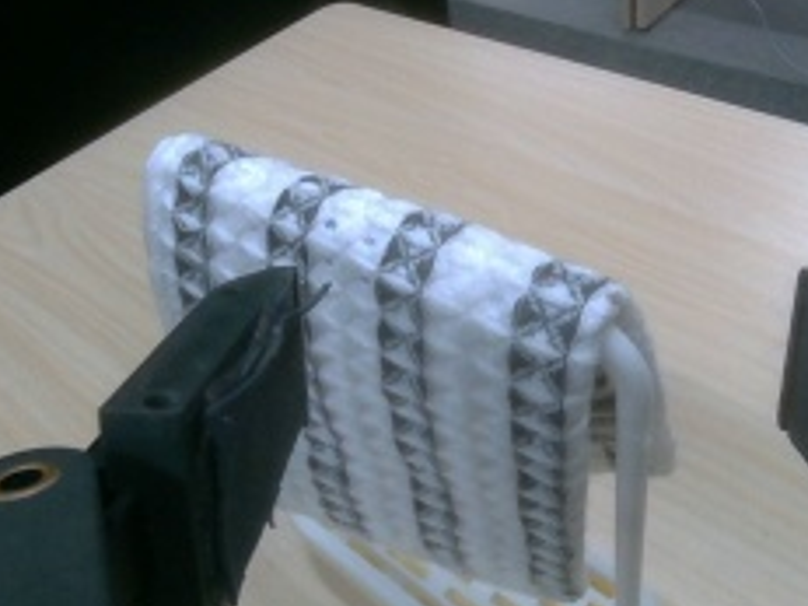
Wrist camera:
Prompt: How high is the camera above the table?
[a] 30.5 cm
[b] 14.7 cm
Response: a

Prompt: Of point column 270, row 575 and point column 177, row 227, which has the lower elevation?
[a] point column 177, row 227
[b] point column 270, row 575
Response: b

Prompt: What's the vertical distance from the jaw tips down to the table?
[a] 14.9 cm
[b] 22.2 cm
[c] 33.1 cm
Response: b

